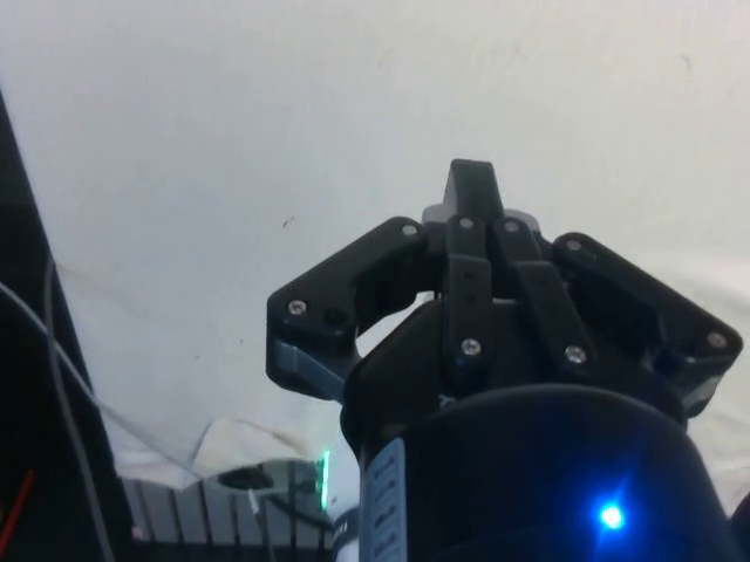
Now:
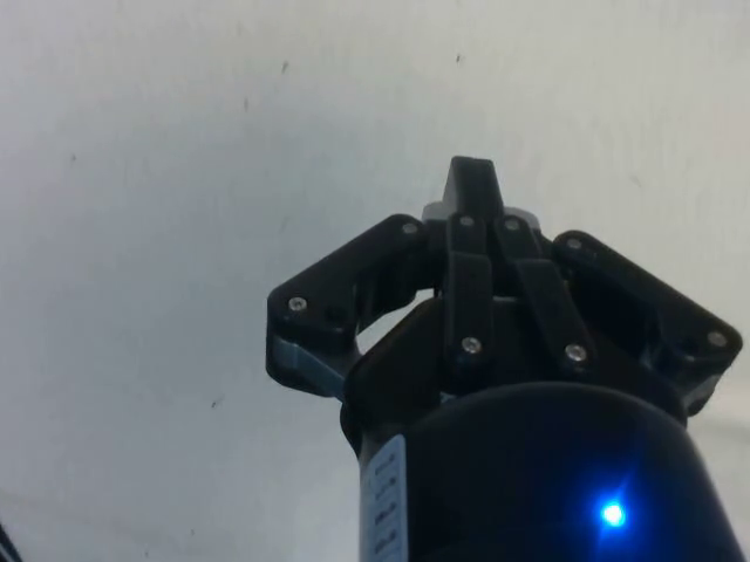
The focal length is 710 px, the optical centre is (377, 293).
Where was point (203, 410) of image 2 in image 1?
[276, 228]
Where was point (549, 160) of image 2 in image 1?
[621, 29]
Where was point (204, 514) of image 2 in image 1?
[256, 326]
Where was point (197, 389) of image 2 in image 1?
[275, 207]
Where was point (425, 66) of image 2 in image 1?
out of view
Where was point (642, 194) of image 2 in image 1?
[691, 72]
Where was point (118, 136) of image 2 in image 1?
out of view
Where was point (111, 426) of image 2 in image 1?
[193, 233]
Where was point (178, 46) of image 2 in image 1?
out of view
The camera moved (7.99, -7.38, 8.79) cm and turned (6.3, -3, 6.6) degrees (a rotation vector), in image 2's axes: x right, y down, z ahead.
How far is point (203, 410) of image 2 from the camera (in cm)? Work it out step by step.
Match in image 1: (276, 228)
Lens distortion: small
Without the rotation = (276, 228) rotated by (-6.3, 3, -6.6) degrees = (312, 316)
Parallax in x = 312 - 203 = 109 px
Pixels from centre = 312 - 377 = -65 px
Depth = (focal length · move right - pixels from centre · move ahead) / parallax = (710 · 7.99 - (-65) · 8.79) / 109 = (5672.9 - (-571.35)) / 109 = 6244.25 / 109 = 57.3 cm
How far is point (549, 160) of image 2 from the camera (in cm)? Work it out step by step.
Match in image 1: (621, 29)
Lens distortion: small
Without the rotation = (621, 29) rotated by (-6.3, 3, -6.6) degrees = (626, 83)
Parallax in x = 626 - 549 = 77 px
Pixels from centre = 626 - 377 = 249 px
Depth = (focal length · move right - pixels from centre · move ahead) / parallax = (710 · 7.99 - 249 · 8.79) / 77 = (5672.9 - 2188.71) / 77 = 3484.19 / 77 = 45.2 cm
